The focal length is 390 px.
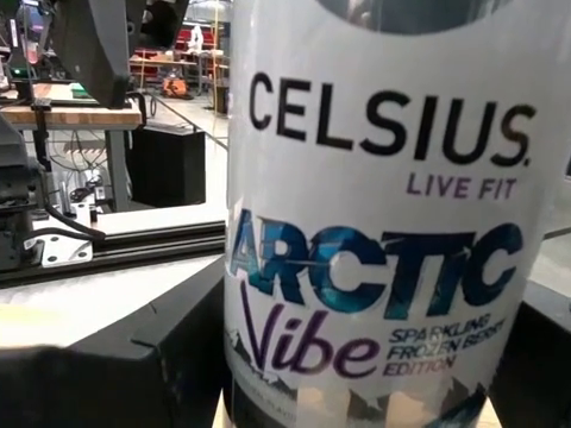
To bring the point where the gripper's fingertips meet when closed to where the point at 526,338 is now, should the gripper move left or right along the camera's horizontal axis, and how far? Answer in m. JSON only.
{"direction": "right", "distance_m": 0.029}

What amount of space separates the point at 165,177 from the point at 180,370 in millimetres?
2718

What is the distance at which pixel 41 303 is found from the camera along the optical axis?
40.8 cm

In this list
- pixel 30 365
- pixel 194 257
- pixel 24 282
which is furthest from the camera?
pixel 194 257

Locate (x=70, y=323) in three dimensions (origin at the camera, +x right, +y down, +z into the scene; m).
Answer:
(-0.091, 0.047, 0.169)

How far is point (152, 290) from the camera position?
44.3cm

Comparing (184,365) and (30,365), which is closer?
(30,365)

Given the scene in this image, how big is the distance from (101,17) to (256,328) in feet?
0.408

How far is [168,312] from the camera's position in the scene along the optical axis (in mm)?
73

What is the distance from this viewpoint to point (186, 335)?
71 millimetres

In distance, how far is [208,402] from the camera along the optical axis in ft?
0.271

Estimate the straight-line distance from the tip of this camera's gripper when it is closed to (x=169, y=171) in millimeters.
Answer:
2660

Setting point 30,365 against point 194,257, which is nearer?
point 30,365

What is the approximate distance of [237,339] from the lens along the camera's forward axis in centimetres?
7.1

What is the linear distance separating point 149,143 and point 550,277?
2634mm

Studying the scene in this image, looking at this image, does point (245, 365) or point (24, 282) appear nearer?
point (245, 365)

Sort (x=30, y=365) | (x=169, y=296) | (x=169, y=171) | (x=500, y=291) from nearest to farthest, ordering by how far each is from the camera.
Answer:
(x=30, y=365), (x=500, y=291), (x=169, y=296), (x=169, y=171)

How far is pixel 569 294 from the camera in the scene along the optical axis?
201.8 cm

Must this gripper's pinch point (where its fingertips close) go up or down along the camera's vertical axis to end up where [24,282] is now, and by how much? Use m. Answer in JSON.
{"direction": "down", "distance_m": 0.057}

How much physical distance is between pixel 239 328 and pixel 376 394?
26 millimetres

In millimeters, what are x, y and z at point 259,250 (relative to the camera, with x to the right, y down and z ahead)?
(-4, 6, 61)

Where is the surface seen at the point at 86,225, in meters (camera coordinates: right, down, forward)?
(-0.266, 0.015, 0.531)

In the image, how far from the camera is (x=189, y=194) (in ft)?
8.911

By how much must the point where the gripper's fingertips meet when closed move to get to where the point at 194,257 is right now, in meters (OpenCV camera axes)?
(-0.134, 0.039, 0.401)

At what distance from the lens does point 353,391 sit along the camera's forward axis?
61mm

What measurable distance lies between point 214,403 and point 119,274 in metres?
0.422

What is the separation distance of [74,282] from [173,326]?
0.438 meters
